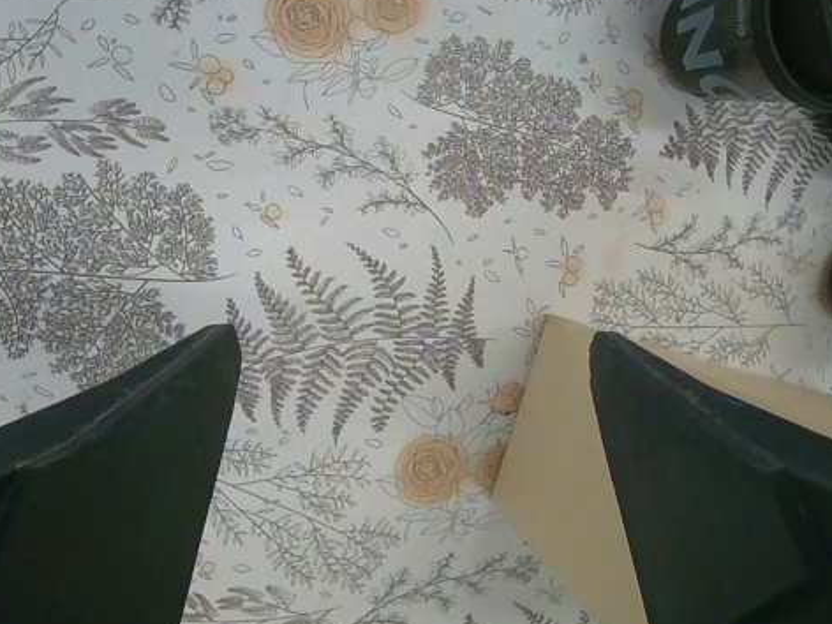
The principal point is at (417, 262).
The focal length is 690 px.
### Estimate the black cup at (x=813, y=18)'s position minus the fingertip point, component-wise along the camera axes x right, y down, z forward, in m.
[0.160, -0.116, 0.126]

